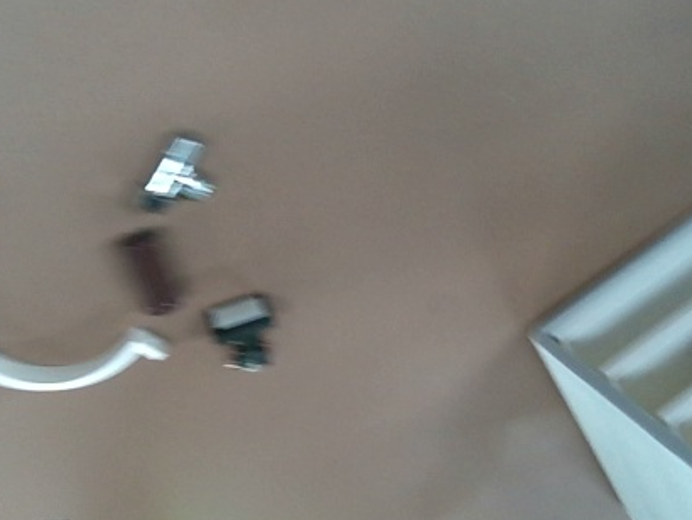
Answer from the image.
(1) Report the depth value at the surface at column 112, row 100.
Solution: roughly 44.5 centimeters
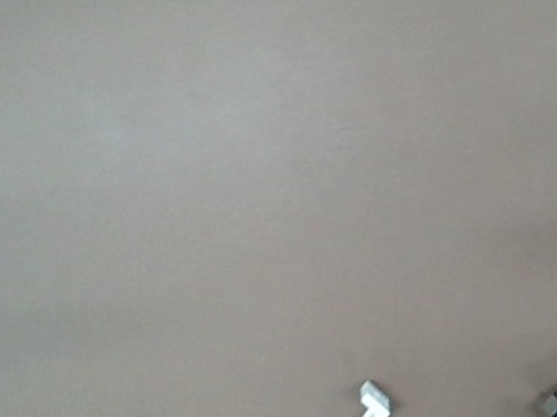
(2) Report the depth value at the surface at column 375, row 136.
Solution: roughly 52.3 centimeters
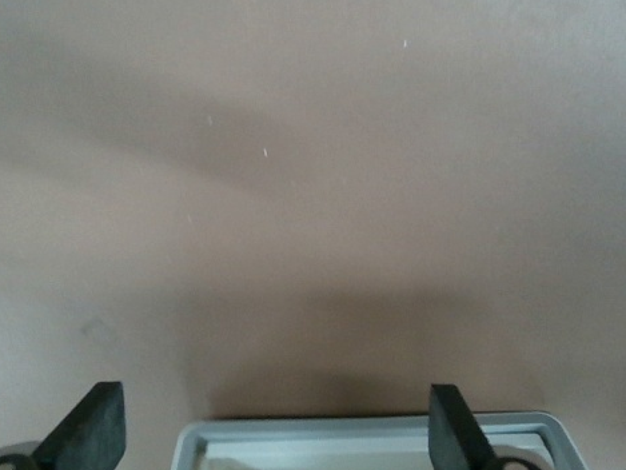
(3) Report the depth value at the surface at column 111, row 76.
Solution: roughly 27.4 centimeters
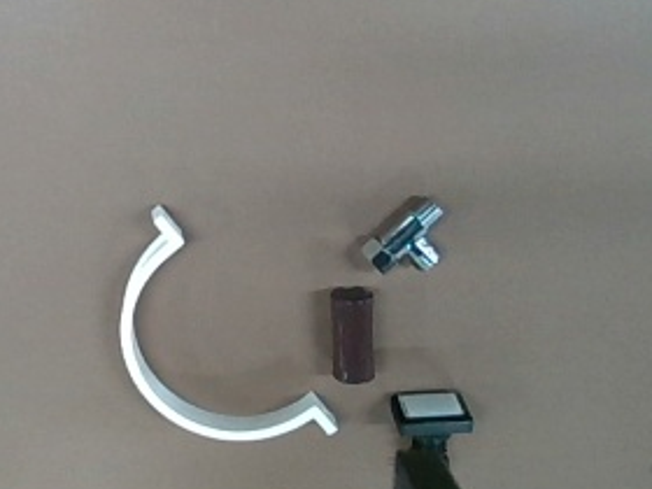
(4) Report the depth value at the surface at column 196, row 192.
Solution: roughly 61.1 centimeters
